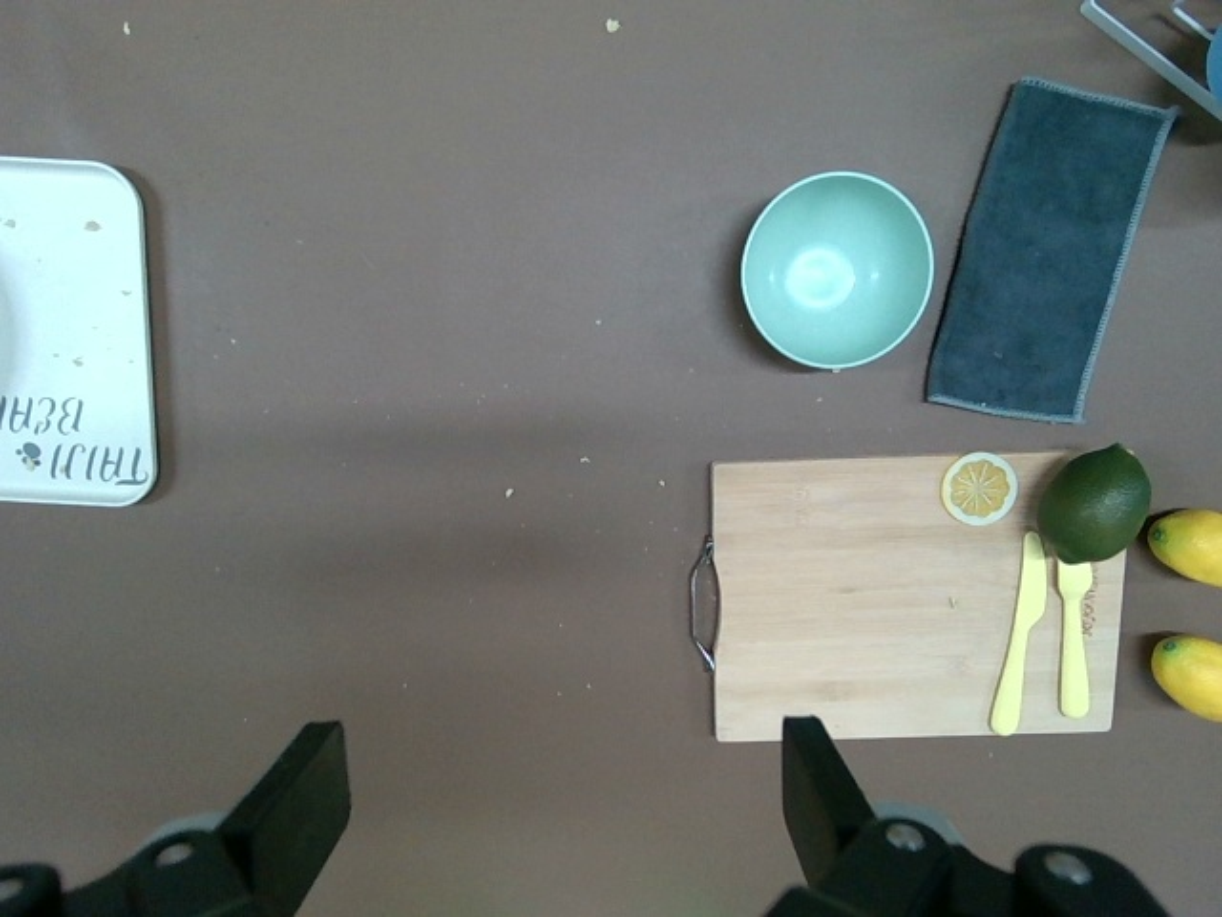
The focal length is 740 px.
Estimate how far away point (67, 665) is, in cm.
62.5
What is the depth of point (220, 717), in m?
0.630
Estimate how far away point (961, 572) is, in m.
0.583
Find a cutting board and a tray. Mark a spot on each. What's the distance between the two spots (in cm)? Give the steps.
Cutting board: at (860, 595), depth ≈ 58.7 cm
Tray: at (67, 325), depth ≈ 57.4 cm
Difference across the image ≈ 66.0 cm
Depth difference = 58.7 − 57.4 = 1.3 cm
Total distance = √(difference across the image² + depth difference²) = √(66.0² + 1.3²) = 66.0 cm
